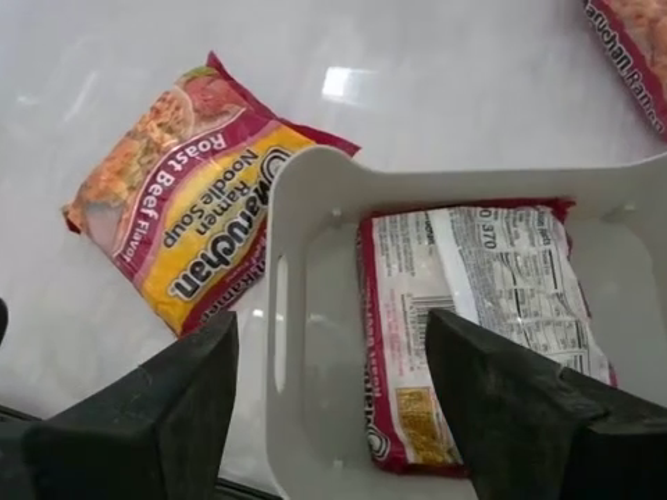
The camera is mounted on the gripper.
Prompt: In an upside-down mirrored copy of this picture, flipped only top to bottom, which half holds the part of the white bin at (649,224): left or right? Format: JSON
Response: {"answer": "right"}

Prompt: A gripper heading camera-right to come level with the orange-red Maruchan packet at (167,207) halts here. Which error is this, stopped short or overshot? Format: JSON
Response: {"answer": "overshot"}

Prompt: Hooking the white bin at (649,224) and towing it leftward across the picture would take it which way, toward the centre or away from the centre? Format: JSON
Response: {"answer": "toward the centre"}

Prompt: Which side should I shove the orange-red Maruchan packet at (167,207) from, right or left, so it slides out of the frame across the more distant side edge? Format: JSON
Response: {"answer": "left"}

